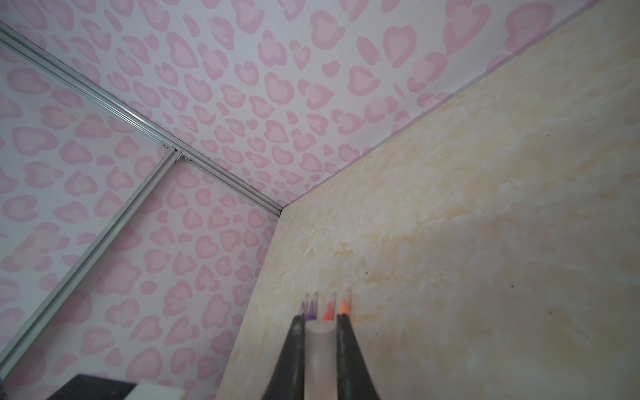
So is the spot at pixel <349, 43> further from the camera than 7.1 in, would you say?
Answer: yes
the depth at the spot at pixel <465, 248>? Tell me briefly.
Answer: The distance between the lens and the spot at pixel <465, 248> is 10.3 in.
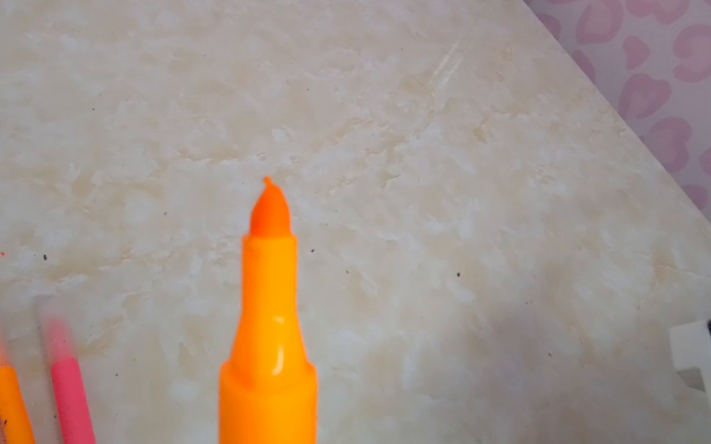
So is the spot at pixel <296, 21> further from the camera than 40 in, would you say?
Answer: no
the depth at the spot at pixel <258, 286>? Tell me briefly.
Answer: The distance between the lens and the spot at pixel <258, 286> is 2.7 in.
